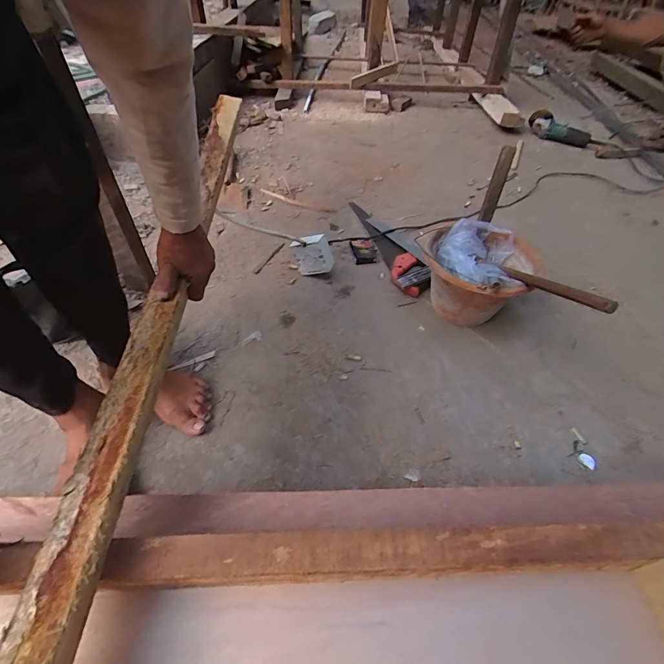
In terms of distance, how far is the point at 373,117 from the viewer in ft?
5.730

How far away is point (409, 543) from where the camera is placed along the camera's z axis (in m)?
0.369

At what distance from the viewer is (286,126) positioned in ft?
5.432

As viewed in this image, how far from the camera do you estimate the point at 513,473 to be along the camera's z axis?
0.662m

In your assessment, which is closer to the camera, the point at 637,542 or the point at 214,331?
the point at 637,542

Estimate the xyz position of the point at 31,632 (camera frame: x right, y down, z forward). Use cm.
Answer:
(-23.2, 23.1, 28.2)

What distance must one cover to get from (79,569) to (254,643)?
0.178 meters

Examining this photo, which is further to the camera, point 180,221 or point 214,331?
point 214,331

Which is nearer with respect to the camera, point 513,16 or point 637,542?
point 637,542

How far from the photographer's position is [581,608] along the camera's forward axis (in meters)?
0.406

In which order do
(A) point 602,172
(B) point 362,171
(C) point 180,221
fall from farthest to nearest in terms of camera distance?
(A) point 602,172 > (B) point 362,171 > (C) point 180,221

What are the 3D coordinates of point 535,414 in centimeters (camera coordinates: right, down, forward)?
(41.9, 17.0, 75.4)

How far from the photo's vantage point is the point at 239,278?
97.4 centimetres

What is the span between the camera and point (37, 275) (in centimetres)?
51.4

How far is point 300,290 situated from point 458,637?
74.5cm

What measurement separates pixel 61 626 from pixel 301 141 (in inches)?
67.02

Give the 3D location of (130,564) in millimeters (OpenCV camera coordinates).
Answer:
(-189, 219, 344)

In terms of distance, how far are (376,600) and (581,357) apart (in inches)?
30.66

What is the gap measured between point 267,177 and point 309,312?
0.700 meters

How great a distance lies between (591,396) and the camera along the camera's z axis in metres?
0.796

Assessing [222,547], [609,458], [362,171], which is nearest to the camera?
[222,547]

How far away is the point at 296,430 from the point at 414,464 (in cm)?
22.8

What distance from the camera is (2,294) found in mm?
478
